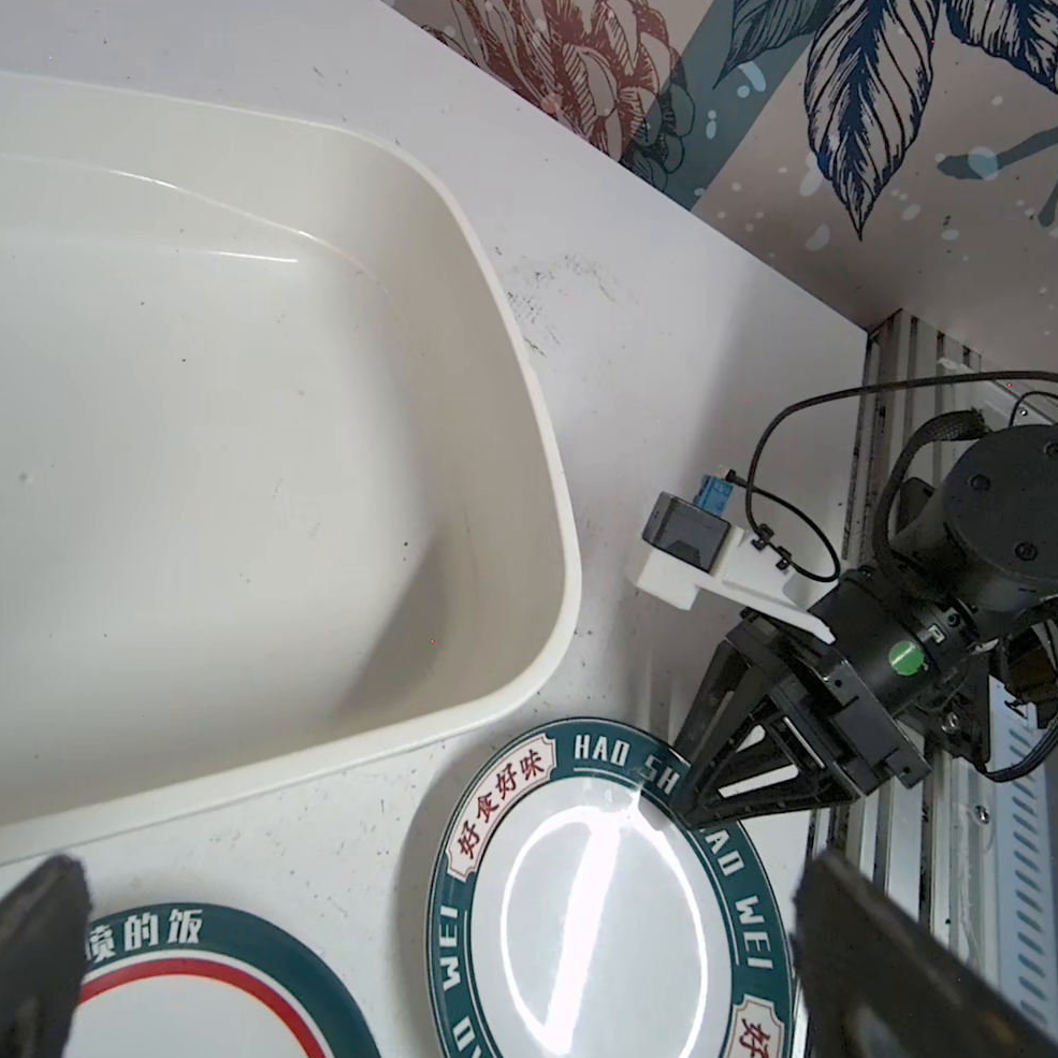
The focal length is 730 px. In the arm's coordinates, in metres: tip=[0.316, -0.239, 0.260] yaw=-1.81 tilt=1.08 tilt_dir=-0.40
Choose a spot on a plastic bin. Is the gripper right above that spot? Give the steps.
Plastic bin: pixel (564, 568)
Going straight down, the gripper lands at: (256, 963)
Error right in the image: about 0.106 m
Error up in the image: about 0.134 m
Image right, in the arm's axes = (cos(yaw), sin(yaw)) = (cos(-1.81), sin(-1.81)) = (-0.237, -0.972)
Image up, in the arm's axes = (-sin(yaw), cos(yaw)) = (0.972, -0.237)
Move = error right * image right + error up * image up = 0.106 * (-0.237, -0.972) + 0.134 * (0.972, -0.237) = (0.105, -0.135) m
Goal = tip + move = (0.316, -0.239) + (0.105, -0.135) = (0.421, -0.374) m
Distance to move = sqrt(0.105^2 + (-0.135)^2) = 0.171 m
Lined up (within 0.02 m)? 0.171 >= 0.02, so no
